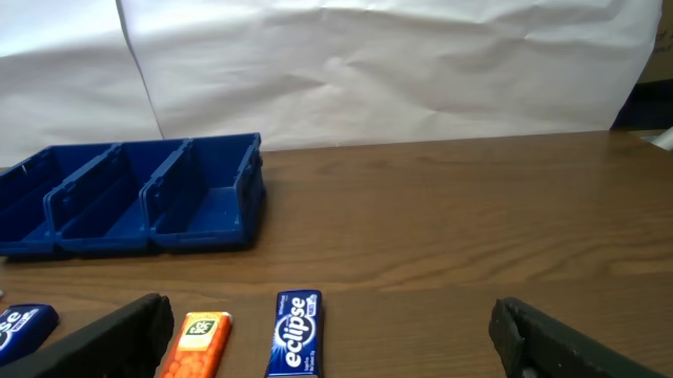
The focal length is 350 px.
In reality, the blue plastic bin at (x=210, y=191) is 13.8 centimetres wide.
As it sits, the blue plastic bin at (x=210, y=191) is 8.2 centimetres tall.
